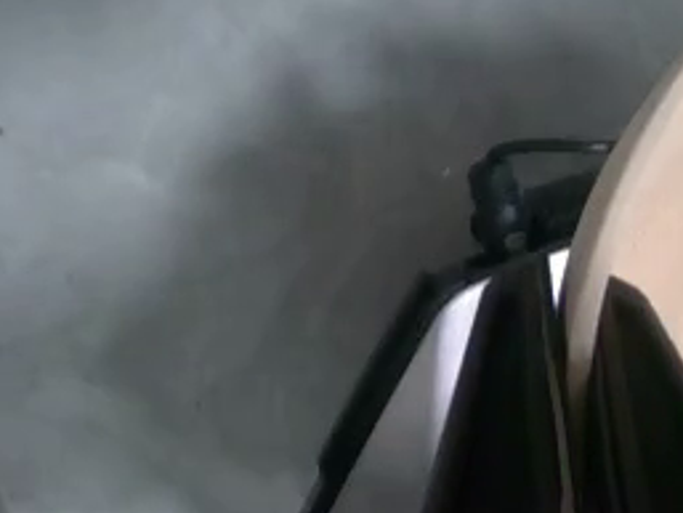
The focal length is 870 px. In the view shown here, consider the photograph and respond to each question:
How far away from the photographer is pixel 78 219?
0.65 m

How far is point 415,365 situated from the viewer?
16.94 inches

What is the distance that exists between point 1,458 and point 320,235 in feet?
0.92

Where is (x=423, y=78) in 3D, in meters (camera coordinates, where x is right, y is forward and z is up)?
(0.059, 0.642, 0.126)

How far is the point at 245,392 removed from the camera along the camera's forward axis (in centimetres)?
67.3

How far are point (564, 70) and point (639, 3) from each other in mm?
73

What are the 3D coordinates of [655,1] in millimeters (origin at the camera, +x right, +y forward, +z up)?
(228, 635, 188)

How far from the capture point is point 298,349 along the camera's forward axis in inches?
26.33

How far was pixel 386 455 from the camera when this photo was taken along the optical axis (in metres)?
0.44

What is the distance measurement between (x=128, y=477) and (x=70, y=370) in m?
0.09

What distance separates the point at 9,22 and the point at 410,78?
26.3 centimetres

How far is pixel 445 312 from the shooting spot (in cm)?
42.8

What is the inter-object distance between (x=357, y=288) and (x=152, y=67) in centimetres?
20.4

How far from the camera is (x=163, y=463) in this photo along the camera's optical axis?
679 millimetres

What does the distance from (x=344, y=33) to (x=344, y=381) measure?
0.25 m

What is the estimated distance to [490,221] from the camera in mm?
453

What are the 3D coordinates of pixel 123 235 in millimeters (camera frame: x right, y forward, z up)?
(-150, 655, 13)

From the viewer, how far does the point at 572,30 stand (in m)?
0.64
